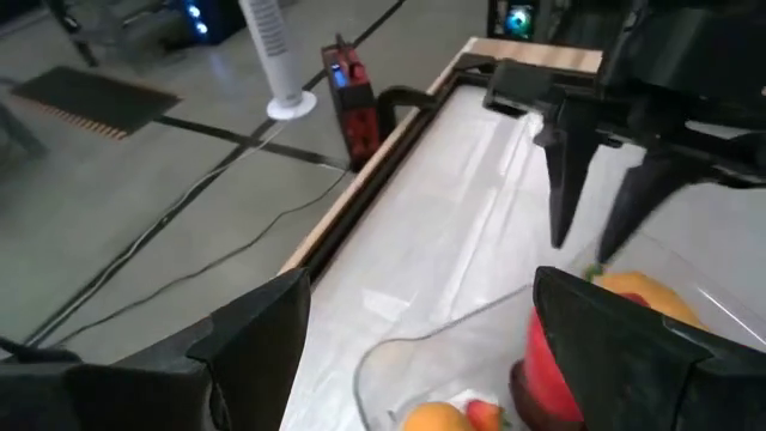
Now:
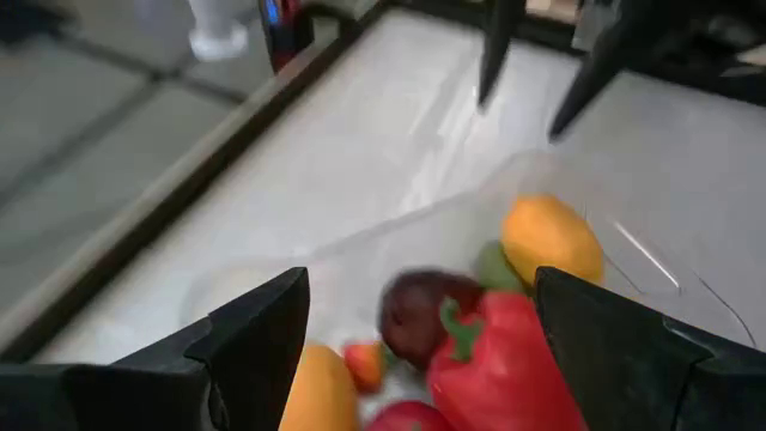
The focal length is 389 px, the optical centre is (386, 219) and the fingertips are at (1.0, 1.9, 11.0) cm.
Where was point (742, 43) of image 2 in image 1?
out of view
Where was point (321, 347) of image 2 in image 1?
[444, 404]
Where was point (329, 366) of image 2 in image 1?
[454, 419]
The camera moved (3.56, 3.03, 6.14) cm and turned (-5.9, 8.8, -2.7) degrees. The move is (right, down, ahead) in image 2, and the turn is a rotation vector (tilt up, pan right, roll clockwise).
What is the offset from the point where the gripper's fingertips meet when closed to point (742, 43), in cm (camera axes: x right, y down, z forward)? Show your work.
Match in image 1: out of view, so can't triangulate
Estimated depth ≈ 17.7 cm
Right of the camera ≈ 16.4 cm
Down from the camera ≈ -8.1 cm
Offset = (right, down, depth) - fingertips = (16.4, -8.1, 17.7) - (1.0, 1.9, 11.0) = (15.4, -10.0, 6.7) cm
Would closing now pinch that exact spot? no
